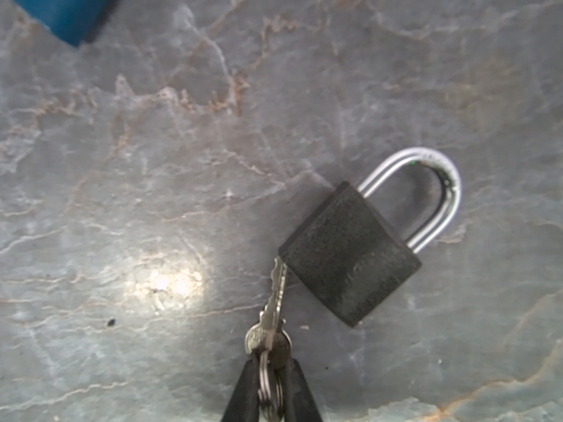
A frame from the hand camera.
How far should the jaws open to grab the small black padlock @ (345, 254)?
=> Maybe 3.2 cm.
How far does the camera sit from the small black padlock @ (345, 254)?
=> That's 7.4 cm.
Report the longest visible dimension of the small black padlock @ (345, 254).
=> 5.0 cm.
